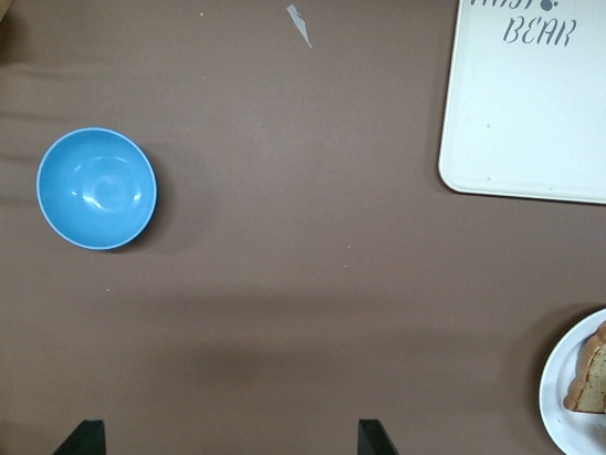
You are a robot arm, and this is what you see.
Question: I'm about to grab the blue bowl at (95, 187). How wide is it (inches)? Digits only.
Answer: 5.3

